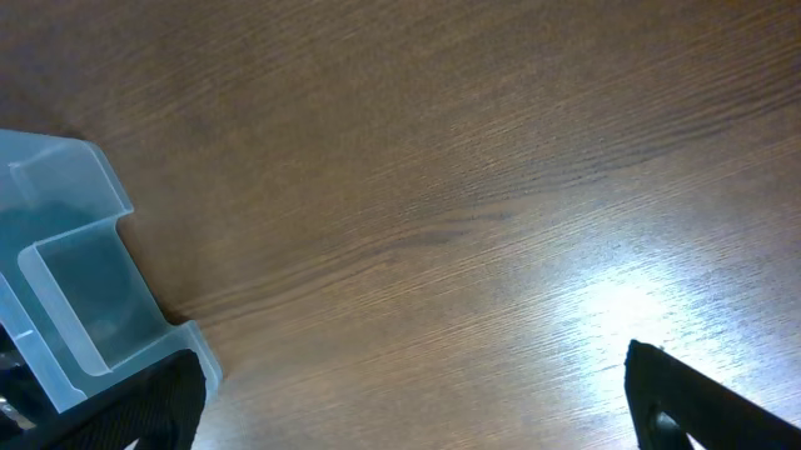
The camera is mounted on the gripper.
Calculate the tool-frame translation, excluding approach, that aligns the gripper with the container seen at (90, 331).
The gripper should go 19.9 cm left and 10.1 cm down.
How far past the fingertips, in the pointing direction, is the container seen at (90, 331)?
About 13.4 cm along the axis.
